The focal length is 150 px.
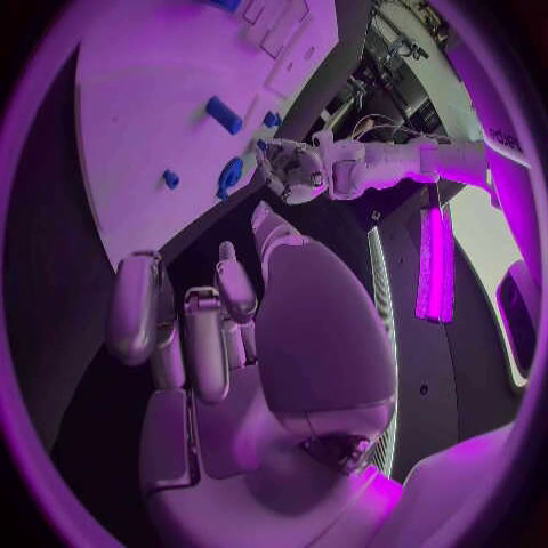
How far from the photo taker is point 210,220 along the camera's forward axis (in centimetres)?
40.3

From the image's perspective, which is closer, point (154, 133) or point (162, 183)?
point (154, 133)

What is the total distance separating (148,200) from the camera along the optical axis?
13.1 centimetres

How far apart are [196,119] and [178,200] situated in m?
0.104

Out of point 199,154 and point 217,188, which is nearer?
point 199,154

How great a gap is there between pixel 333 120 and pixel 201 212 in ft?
5.577

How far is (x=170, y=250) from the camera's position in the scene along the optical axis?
11.37 inches

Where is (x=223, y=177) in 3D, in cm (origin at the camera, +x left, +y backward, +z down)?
(8.9, -26.0, -14.3)

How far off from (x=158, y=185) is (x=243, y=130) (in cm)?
15.6

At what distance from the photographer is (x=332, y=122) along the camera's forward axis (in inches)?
49.01

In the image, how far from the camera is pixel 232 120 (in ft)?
0.369

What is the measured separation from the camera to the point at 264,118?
8.89 inches

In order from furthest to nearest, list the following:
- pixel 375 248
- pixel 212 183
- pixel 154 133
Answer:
pixel 375 248 → pixel 212 183 → pixel 154 133

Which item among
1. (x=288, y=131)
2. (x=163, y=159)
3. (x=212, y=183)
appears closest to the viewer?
(x=163, y=159)

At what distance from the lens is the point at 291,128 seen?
416 mm

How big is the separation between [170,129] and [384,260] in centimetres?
284.4

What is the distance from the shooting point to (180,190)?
0.178m

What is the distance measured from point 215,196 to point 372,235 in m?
3.321

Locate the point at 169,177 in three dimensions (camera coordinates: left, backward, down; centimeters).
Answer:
(10.3, -12.6, -7.8)

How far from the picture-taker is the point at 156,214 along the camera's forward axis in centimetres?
16.1

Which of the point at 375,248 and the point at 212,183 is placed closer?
the point at 212,183

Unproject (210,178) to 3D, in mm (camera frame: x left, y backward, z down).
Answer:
(103, -235, -130)
